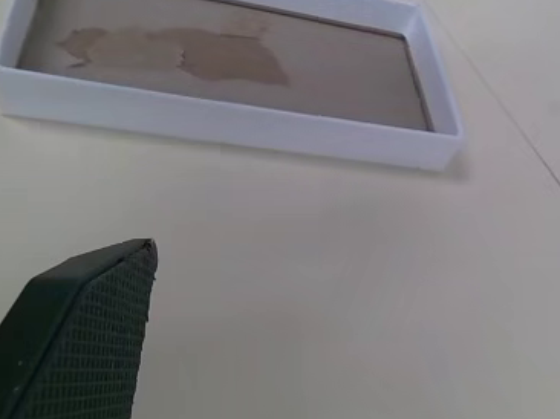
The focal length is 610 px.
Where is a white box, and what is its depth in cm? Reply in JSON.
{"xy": [34, 95], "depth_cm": 19.8}
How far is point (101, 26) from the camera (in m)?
0.24
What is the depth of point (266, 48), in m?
0.27
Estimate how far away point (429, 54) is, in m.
0.28
